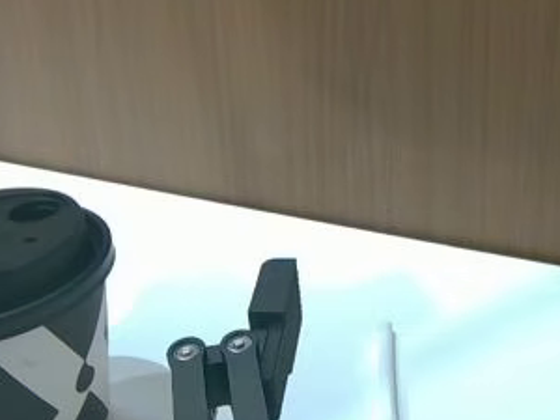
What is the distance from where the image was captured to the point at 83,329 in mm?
304

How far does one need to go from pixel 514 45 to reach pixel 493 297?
0.145m

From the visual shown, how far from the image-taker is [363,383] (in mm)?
370

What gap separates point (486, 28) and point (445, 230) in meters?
0.138

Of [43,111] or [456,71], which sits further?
[43,111]

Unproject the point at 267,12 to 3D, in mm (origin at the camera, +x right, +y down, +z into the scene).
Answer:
(-8, -123, 453)

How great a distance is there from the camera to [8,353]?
0.930ft

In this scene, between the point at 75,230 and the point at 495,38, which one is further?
the point at 495,38

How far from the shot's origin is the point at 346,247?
18.83 inches

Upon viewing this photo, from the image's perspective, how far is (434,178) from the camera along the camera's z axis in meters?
0.454

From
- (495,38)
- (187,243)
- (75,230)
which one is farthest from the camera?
(187,243)

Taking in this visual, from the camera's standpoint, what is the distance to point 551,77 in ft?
1.270

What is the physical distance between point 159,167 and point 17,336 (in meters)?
0.287

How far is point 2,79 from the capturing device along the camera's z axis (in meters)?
0.590

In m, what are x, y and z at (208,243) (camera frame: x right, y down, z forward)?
(-0.045, 0.020, 0.498)

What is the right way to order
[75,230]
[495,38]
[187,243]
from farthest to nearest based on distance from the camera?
[187,243] > [495,38] > [75,230]

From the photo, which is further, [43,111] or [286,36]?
[43,111]

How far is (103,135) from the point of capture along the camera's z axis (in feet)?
1.865

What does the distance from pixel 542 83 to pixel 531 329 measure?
5.34 inches

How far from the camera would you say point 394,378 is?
0.370m

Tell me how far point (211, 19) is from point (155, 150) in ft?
0.387

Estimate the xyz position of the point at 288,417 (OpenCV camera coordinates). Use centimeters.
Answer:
(0.5, 9.5, 35.6)

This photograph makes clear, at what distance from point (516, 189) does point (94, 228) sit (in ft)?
0.805
